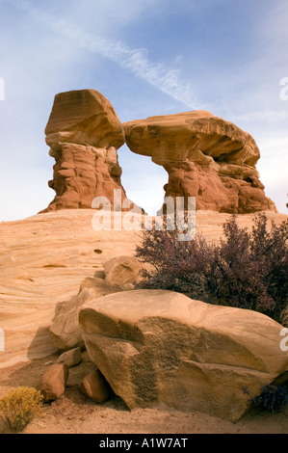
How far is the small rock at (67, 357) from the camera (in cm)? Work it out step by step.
Endpoints: (56, 362), (81, 351)
Actual size: about 32.5 cm
Apparent size = sqrt((81 - 56)^2 + (362 - 351)^2) = 27 px
Focal length: about 330 px
Depth = focal length * actual size / apparent size = 330 * 32.5 / 27 = 397.2 cm
